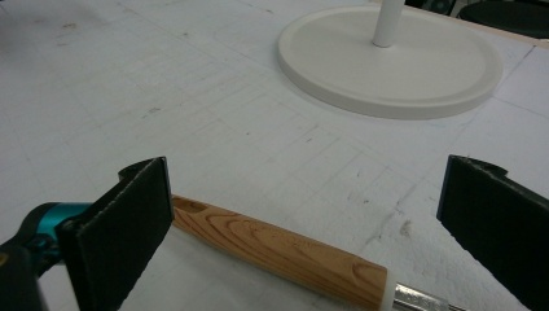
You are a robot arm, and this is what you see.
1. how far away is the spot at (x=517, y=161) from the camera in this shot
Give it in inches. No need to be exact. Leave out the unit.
7
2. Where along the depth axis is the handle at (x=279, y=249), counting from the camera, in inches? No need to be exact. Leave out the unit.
5
